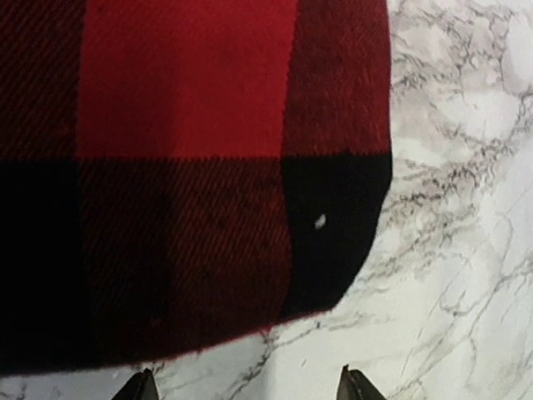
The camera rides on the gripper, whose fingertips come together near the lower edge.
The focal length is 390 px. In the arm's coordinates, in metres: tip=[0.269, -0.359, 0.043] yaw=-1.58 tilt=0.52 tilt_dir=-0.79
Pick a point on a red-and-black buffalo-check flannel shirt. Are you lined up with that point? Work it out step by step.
Red-and-black buffalo-check flannel shirt: at (130, 153)
Spot straight below the gripper: (211, 341)
Error right in the image ≈ -0.028 m
Error up in the image ≈ 0.062 m
Image right, in the arm's axes = (cos(yaw), sin(yaw)) = (cos(-1.58), sin(-1.58)) = (-0.009, -1.000)
Image up, in the arm's axes = (-sin(yaw), cos(yaw)) = (1.000, -0.009)
Move = error right × image right + error up × image up = -0.028 × (-0.009, -1.000) + 0.062 × (1.000, -0.009) = (0.062, 0.027) m
Target = tip + move = (0.269, -0.359) + (0.062, 0.027) = (0.331, -0.332) m
Distance to move = √(0.062² + 0.027²) = 0.068 m
Lined up (within 0.02 m)? 0.068 ≥ 0.02, so no
